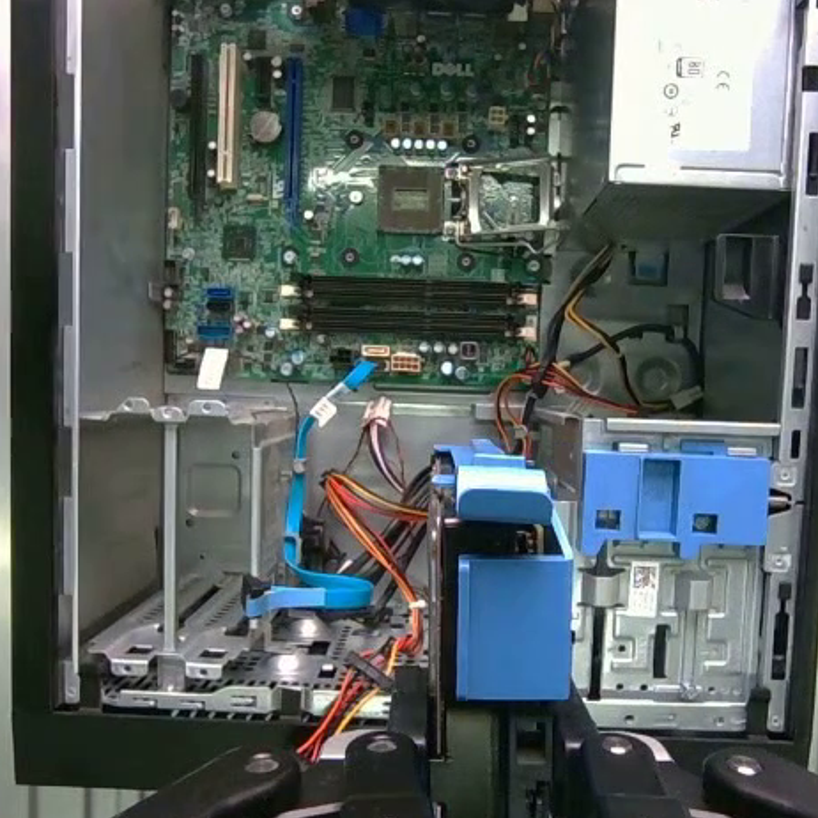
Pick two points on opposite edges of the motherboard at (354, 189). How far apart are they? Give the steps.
Actual span ~ 24.5 cm
Edges: (169, 180), (556, 199)
Apparent span = sqrt((556 - 169)**2 + (199 - 180)**2) = 387 px
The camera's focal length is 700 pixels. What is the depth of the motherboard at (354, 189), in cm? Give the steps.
Depth = focal length * actual span / apparent span = 700 * 24.5 / 387 = 44.3 cm
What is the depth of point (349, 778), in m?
0.098
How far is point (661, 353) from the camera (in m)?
0.458
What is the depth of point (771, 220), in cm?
32.5
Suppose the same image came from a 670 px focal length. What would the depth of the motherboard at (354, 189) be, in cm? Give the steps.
Depth = focal length * actual span / apparent span = 670 * 24.5 / 387 = 42.4 cm
